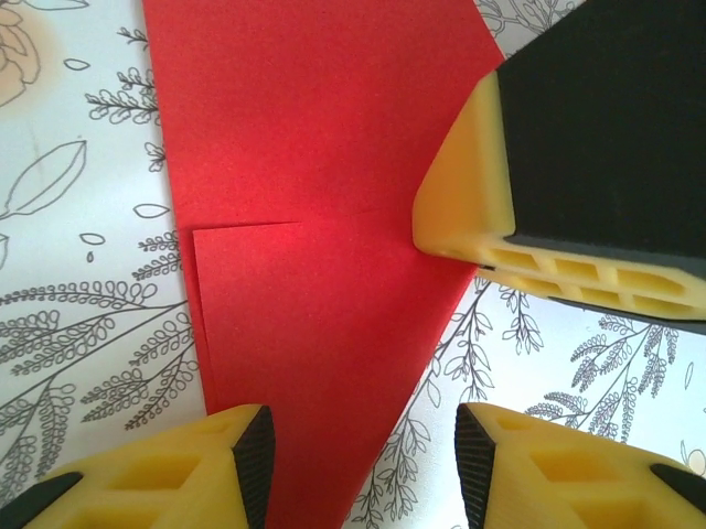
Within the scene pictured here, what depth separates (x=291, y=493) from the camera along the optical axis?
0.097 m

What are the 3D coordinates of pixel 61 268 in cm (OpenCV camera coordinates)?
(-6.1, 0.1, 8.8)

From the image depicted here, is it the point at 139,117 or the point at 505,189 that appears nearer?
the point at 505,189

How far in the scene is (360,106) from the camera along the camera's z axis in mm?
122

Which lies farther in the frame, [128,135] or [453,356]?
[453,356]

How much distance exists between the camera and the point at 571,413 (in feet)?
0.433

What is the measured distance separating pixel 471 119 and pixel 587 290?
45 mm

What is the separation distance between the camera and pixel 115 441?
0.283 ft

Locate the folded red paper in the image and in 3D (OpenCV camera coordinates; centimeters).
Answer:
(319, 165), at (-1.0, -2.6, 11.4)

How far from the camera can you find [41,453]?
0.267 feet

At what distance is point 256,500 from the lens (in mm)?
81

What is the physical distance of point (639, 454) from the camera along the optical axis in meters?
0.067

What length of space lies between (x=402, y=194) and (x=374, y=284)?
0.028 metres

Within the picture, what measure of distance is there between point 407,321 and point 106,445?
2.90 inches

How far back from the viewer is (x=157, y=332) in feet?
0.304

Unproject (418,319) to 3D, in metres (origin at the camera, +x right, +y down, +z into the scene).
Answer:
(0.017, 0.015, 0.116)

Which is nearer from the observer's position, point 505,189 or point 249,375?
point 505,189

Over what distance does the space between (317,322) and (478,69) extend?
0.099 metres
